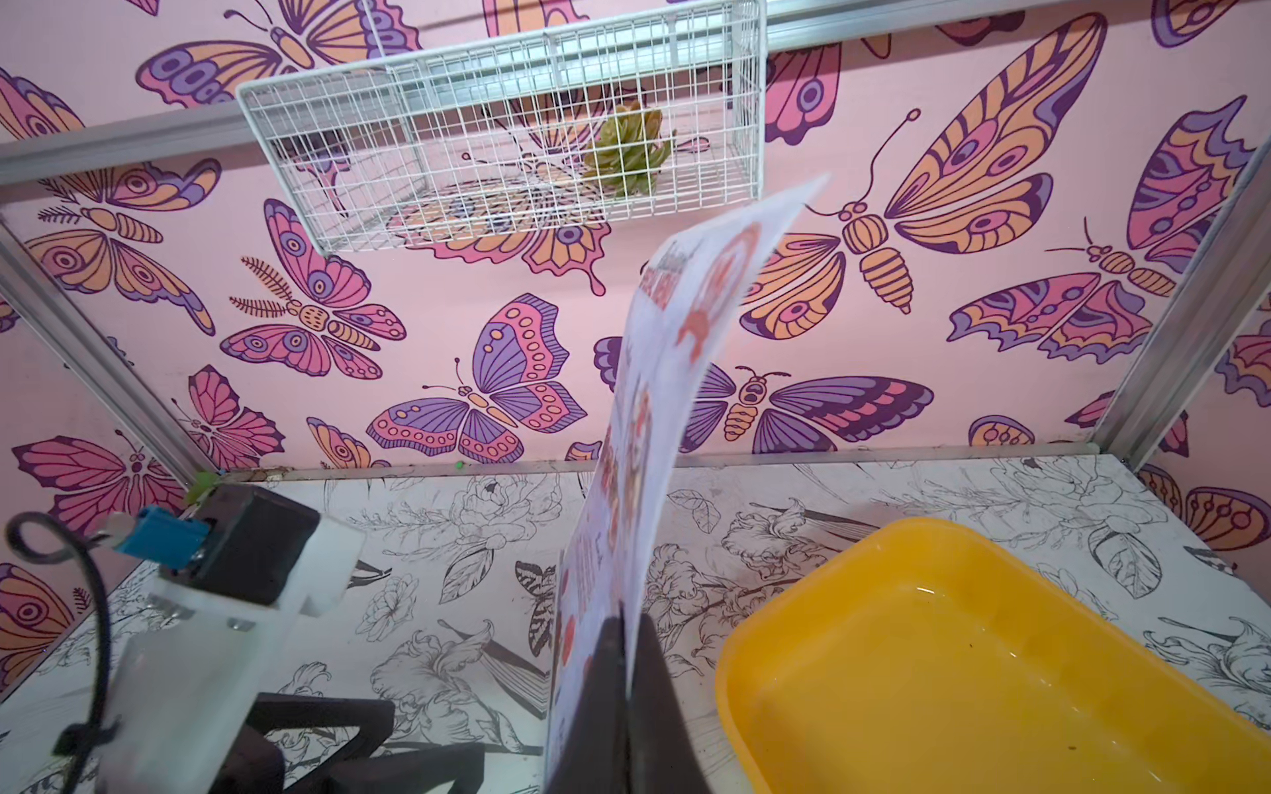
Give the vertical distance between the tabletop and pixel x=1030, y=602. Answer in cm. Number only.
5.4
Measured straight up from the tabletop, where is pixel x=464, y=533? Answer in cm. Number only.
0.0
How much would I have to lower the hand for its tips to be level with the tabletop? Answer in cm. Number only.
30.1
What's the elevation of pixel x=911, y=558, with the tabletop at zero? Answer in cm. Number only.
4.2
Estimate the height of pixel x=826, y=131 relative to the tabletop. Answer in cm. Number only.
31.8
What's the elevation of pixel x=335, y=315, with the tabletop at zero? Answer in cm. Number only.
20.5
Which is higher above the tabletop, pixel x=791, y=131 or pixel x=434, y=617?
pixel x=791, y=131
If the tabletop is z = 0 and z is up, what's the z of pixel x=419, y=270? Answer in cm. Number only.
24.4
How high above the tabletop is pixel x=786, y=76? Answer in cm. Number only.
35.8
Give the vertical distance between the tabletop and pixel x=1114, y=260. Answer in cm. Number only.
18.8
